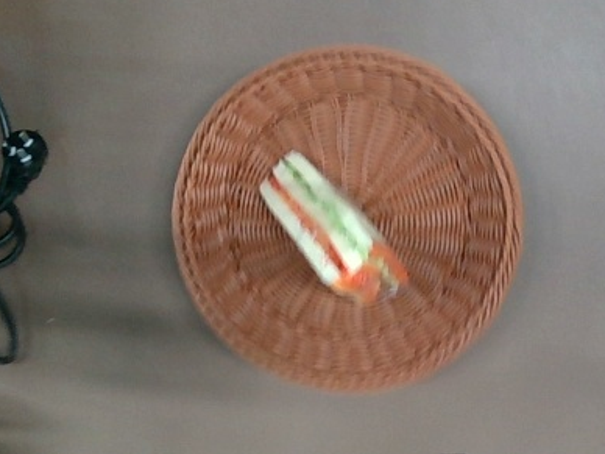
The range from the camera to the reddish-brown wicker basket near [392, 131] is 529 millimetres.
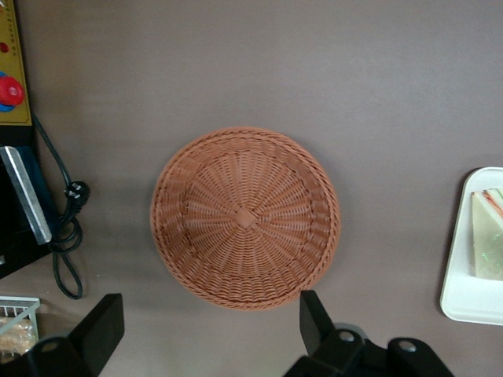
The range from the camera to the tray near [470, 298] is 513 millimetres.
